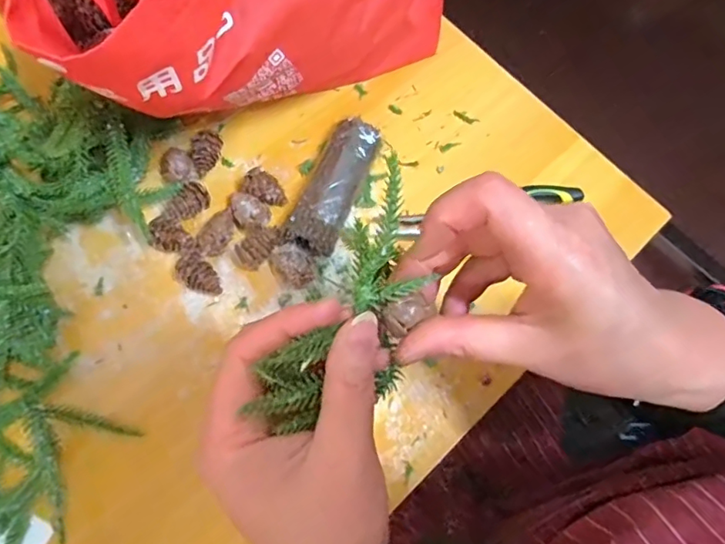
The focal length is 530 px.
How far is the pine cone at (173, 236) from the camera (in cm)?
38.2
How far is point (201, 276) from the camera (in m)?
0.368
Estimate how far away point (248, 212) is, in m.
0.380
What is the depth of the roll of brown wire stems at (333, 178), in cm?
40.2
